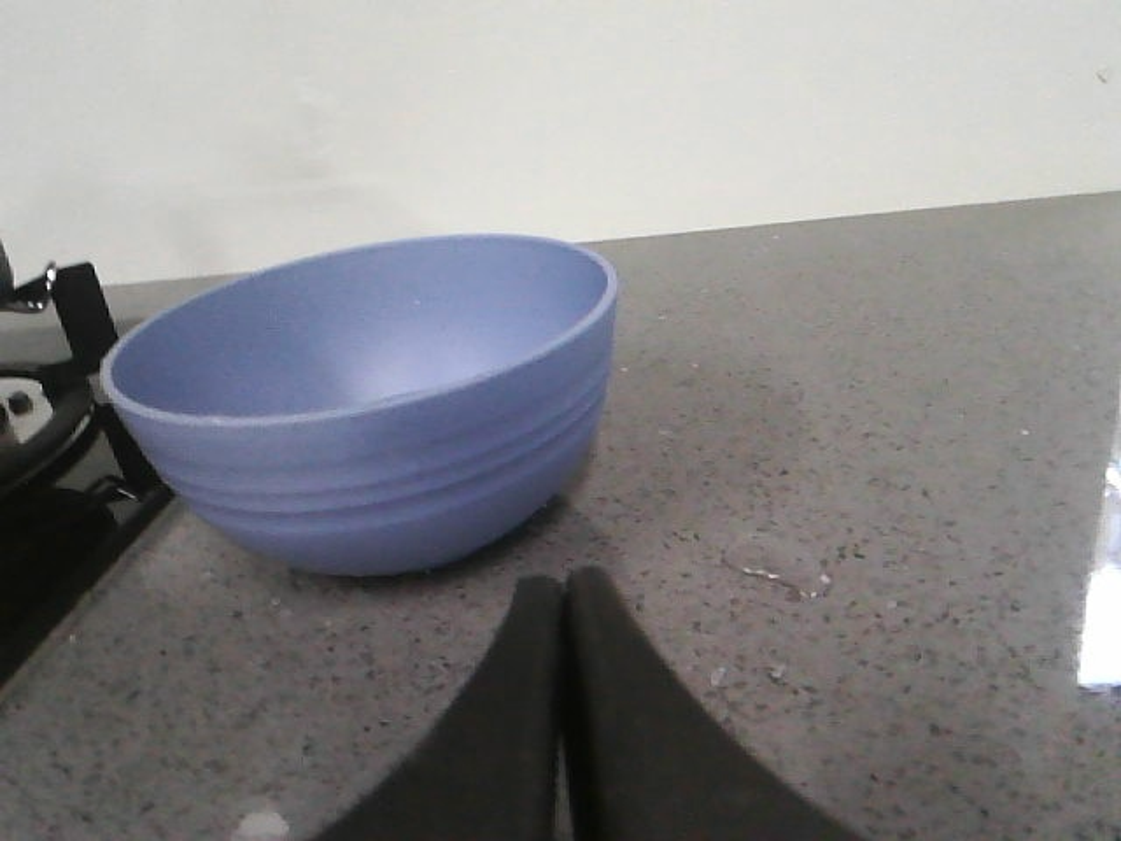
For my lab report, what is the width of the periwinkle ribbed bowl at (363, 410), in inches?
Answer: The periwinkle ribbed bowl at (363, 410): about 4.8 inches.
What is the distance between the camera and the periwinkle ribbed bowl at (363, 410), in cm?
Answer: The periwinkle ribbed bowl at (363, 410) sits about 18.9 centimeters away.
